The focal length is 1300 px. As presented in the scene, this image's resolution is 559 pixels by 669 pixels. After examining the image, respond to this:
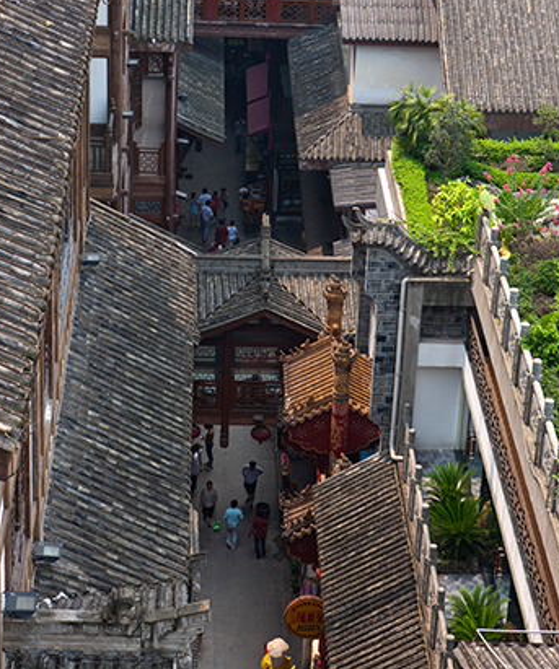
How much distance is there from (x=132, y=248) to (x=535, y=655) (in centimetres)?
1511

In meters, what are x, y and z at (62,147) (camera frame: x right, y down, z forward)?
(-2.64, -2.29, 15.89)

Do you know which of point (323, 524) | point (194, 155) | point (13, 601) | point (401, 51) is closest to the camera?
point (13, 601)

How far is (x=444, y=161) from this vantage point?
30.7m

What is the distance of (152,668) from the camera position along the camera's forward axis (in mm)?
15622

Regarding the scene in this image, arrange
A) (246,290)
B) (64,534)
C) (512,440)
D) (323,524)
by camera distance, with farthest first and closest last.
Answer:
(246,290) > (323,524) > (512,440) > (64,534)

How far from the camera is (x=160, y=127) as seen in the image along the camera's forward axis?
40923 millimetres

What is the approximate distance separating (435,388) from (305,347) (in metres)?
5.09

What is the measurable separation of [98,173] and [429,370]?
10605 mm

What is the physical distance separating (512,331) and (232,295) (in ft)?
37.4

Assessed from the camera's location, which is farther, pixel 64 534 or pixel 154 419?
pixel 154 419

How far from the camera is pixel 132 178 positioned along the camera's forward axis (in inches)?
1497

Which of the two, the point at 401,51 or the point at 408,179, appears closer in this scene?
the point at 408,179

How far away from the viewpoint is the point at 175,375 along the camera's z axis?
81.9 feet

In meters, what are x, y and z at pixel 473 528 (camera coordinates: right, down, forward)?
(3.68, 3.68, 24.85)

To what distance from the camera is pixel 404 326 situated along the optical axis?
2689 cm

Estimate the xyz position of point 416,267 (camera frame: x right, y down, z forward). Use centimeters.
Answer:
(276, -135, 2649)

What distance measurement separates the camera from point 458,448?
28.5 m

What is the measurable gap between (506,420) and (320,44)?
2841 cm

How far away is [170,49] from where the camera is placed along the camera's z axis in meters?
37.4

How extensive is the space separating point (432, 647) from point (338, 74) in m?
28.2

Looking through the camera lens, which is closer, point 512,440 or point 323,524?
point 512,440

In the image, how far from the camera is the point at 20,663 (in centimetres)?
1534
